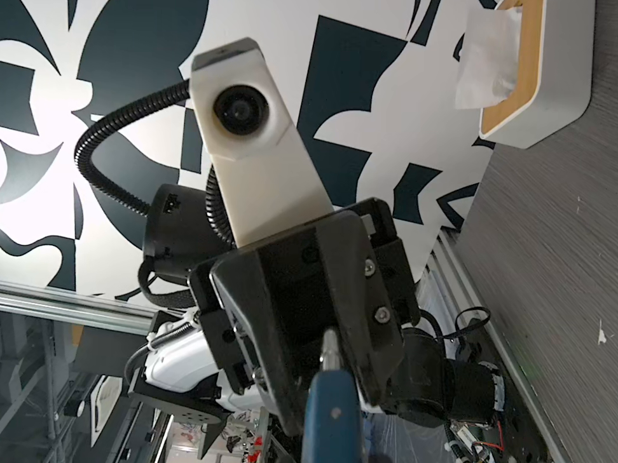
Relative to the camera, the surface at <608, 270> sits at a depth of 14.2 in.
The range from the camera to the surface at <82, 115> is 26.3 in.
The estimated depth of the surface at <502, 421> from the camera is 17.9 in.
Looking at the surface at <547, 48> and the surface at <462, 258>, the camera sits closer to the surface at <547, 48>.
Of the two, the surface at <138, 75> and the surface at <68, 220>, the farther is the surface at <68, 220>.
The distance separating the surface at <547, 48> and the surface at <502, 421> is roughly 14.7 in.
